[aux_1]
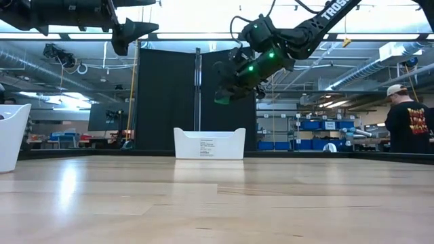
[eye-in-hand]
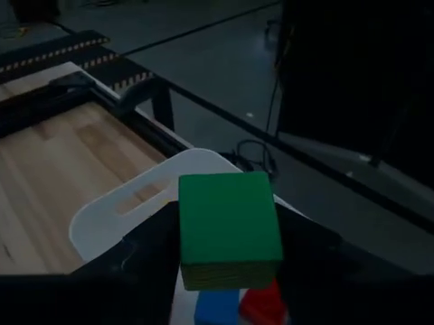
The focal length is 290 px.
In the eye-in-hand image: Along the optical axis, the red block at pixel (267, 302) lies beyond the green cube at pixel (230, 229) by 13.6 centimetres.
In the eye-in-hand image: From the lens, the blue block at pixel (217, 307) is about 21.2 centimetres away.
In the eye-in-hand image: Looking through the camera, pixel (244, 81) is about 230.1 centimetres away.
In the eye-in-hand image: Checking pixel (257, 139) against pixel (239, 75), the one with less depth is pixel (257, 139).
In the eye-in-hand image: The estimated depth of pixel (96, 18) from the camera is 341.9 centimetres.
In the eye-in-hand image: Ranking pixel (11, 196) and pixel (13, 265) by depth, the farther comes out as pixel (11, 196).
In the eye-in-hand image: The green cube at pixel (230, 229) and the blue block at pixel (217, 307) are 15.4 centimetres apart.
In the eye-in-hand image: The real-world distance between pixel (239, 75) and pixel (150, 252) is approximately 241.5 centimetres.
